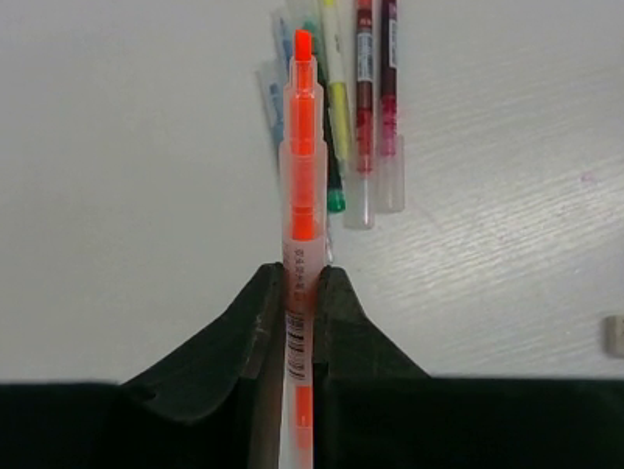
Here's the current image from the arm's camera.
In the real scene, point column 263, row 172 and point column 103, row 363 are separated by 0.133 m, point to point.
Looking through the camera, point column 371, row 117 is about 0.338 m away.
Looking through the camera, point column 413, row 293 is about 0.327 m away.
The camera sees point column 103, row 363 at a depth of 0.326 m.
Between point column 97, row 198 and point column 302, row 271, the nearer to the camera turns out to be point column 302, row 271.
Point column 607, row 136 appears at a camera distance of 0.337 m.
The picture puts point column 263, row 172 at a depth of 0.340 m.
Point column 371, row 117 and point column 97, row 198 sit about 0.159 m from each other.
